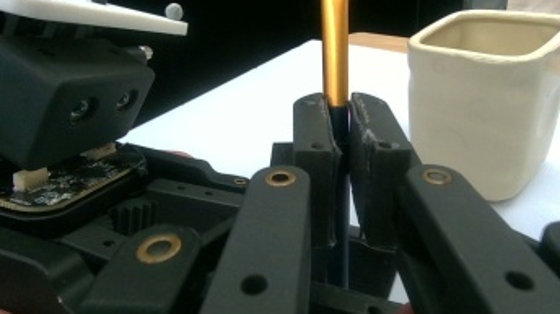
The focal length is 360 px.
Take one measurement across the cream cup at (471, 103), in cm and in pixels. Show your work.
Real size ≈ 9.3 cm
Endpoints: (409, 98), (558, 110)
Size in the image = sqrt((558 - 409)^2 + (110 - 98)^2) = 149 px
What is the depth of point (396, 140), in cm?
8.5
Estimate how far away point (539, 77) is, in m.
0.189
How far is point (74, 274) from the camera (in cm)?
7.9
